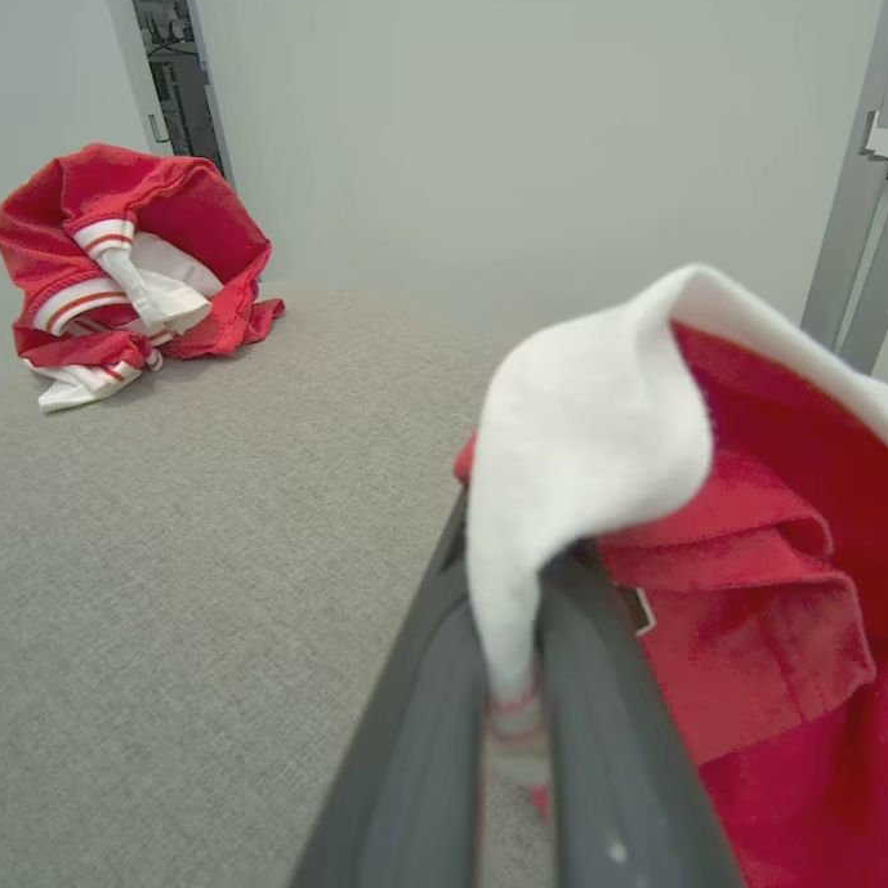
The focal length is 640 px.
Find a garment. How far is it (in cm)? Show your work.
Pixel: (134, 245)
Edges: (24, 296), (250, 219)
Size in the image = √((250 − 24)² + (296 − 219)²) = 239 px
Physical size ≈ 15.7 cm
Distance = focal length × physical size / size in the image = 640 × 15.7 / 239 = 42.0 cm
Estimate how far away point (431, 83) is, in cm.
78.1
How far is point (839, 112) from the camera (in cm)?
53.7
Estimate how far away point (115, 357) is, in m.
0.408
